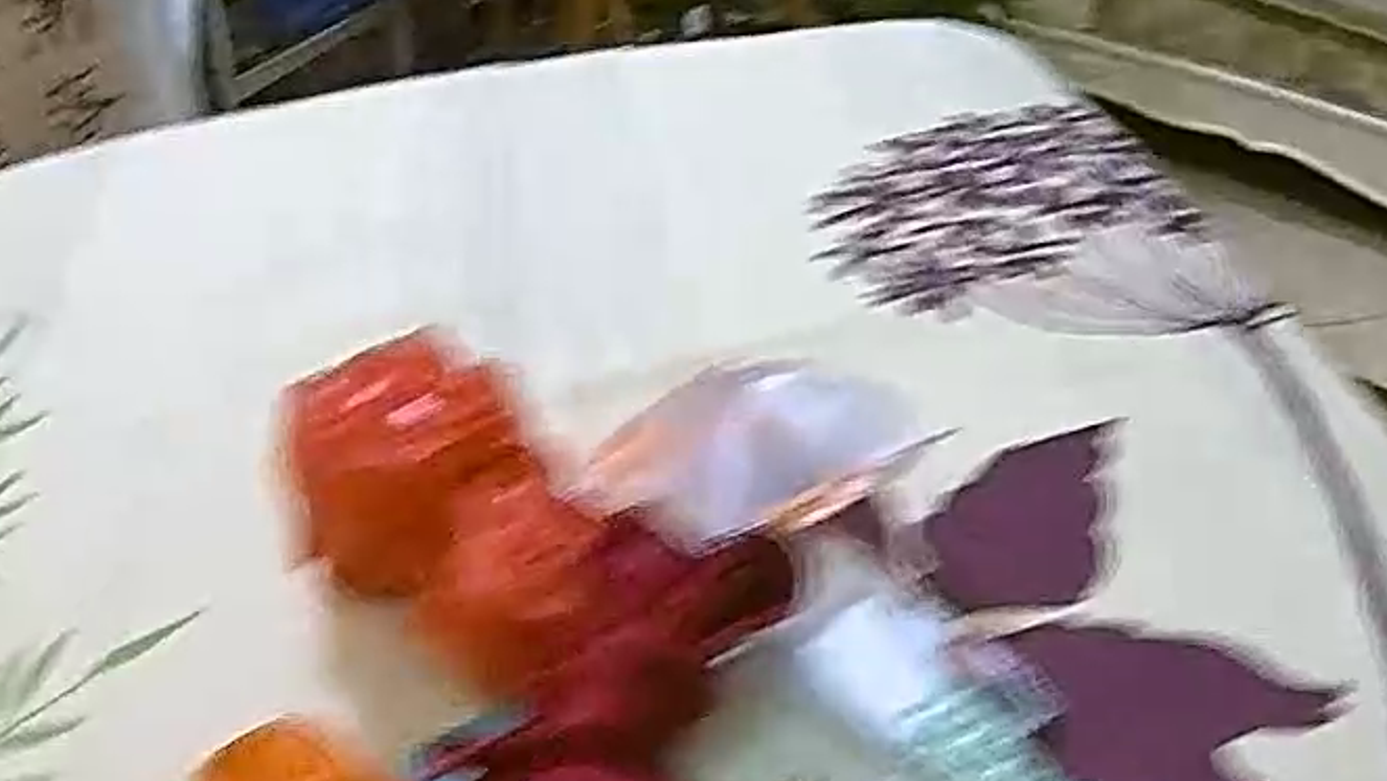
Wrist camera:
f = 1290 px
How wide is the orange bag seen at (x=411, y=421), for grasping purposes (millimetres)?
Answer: approx. 40 millimetres
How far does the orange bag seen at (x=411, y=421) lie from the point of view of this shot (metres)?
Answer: approx. 0.202 metres
